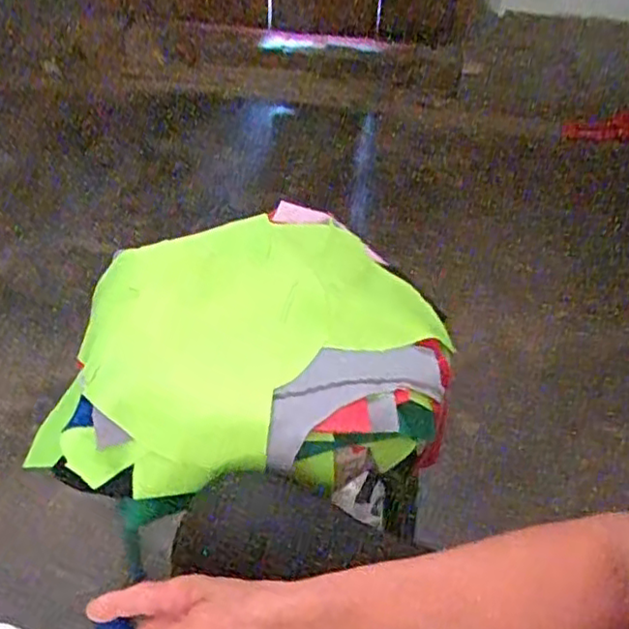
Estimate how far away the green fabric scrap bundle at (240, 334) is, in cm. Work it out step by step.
Edges: (32, 440), (445, 412)
True size ≈ 41.3 cm
Size in the image = √((445 − 32)² + (440 − 412)²) = 414 px
Focal length ≈ 670 px
Distance = focal length × true size ÷ size in the image = 670 × 41.3 ÷ 414 = 66.8 cm
